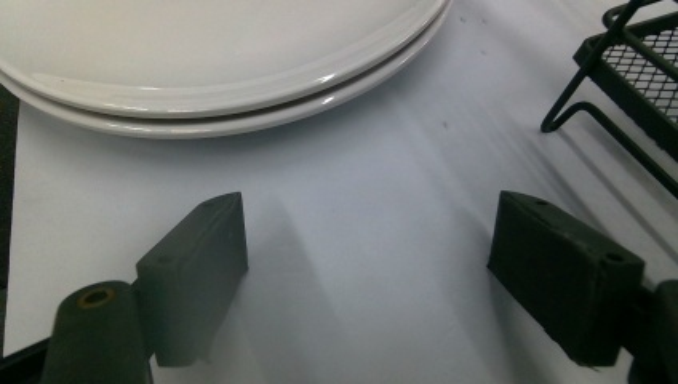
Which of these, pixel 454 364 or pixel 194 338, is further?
pixel 454 364

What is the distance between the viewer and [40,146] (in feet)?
0.42

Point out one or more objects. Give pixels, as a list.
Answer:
- stacked plates [240,79]

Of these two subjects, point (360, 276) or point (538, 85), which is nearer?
point (360, 276)

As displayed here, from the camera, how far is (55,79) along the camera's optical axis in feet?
0.35

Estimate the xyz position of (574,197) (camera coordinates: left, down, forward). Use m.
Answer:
(-0.078, 0.002, 0.114)

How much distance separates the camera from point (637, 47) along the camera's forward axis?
3.48 inches

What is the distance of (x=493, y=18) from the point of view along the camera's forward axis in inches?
6.26

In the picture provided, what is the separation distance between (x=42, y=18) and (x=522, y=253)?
7.58 inches

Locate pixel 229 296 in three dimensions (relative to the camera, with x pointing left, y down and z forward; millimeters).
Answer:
(25, 24, 79)

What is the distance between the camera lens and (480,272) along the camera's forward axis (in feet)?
0.34

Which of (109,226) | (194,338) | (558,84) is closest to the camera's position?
(194,338)

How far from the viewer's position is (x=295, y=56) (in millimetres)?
143

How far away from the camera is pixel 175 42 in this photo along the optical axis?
0.490 feet

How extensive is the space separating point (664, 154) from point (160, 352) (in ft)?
0.52

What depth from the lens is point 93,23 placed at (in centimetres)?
14.8

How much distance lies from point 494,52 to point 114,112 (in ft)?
0.48

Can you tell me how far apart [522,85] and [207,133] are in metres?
0.12
